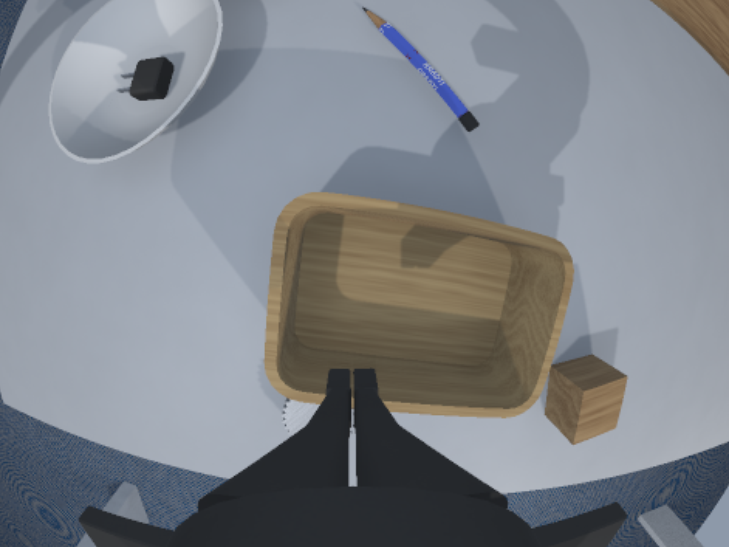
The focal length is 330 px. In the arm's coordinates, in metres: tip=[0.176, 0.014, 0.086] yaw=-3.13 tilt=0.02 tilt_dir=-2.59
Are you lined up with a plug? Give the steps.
Plug: at (149, 79)
Where the gripper would land: (349, 325)
Offset right in the picture: about -0.136 m
Offset up in the picture: about 0.187 m
Picture right, in the arm's axes = (cos(yaw), sin(yaw)) = (cos(-3.13), sin(-3.13)) = (-1.000, -0.012)
Picture up, in the arm's axes = (-sin(yaw), cos(yaw)) = (0.012, -1.000)
Move = offset right * picture right + offset up * picture up = -0.136 * (-1.000, -0.012) + 0.187 * (0.012, -1.000) = (0.138, -0.185) m
Goal = tip + move = (0.176, 0.014) + (0.138, -0.185) = (0.314, -0.171) m
Distance to move = sqrt(0.138^2 + (-0.185)^2) = 0.231 m
Lined up (within 0.02 m)? 0.231 >= 0.02, so no
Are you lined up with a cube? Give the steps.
Cube: at (584, 397)
Where the gripper would land: (349, 325)
Offset right in the picture: about 0.173 m
Offset up in the picture: about -0.046 m
Picture right, in the arm's axes = (cos(yaw), sin(yaw)) = (cos(-3.13), sin(-3.13)) = (-1.000, -0.012)
Picture up, in the arm's axes = (-sin(yaw), cos(yaw)) = (0.012, -1.000)
Move = offset right * picture right + offset up * picture up = 0.173 * (-1.000, -0.012) + (-0.046) * (0.012, -1.000) = (-0.174, 0.044) m
Goal = tip + move = (0.176, 0.014) + (-0.174, 0.044) = (0.002, 0.058) m
Distance to move = sqrt((-0.174)^2 + 0.044^2) = 0.179 m
Lined up (within 0.02 m)? 0.179 >= 0.02, so no
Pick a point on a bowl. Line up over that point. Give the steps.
Bowl: at (115, 51)
Where the gripper would land: (349, 325)
Offset right in the picture: about -0.185 m
Offset up in the picture: about 0.236 m
Picture right, in the arm's axes = (cos(yaw), sin(yaw)) = (cos(-3.13), sin(-3.13)) = (-1.000, -0.012)
Picture up, in the arm's axes = (-sin(yaw), cos(yaw)) = (0.012, -1.000)
Move = offset right * picture right + offset up * picture up = -0.185 * (-1.000, -0.012) + 0.236 * (0.012, -1.000) = (0.188, -0.234) m
Goal = tip + move = (0.176, 0.014) + (0.188, -0.234) = (0.364, -0.220) m
Distance to move = sqrt(0.188^2 + (-0.234)^2) = 0.300 m
Lined up already (within 0.02 m)? 0.300 >= 0.02, so no
